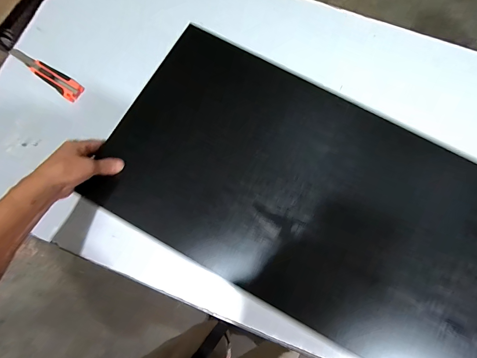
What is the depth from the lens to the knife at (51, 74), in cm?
62.0
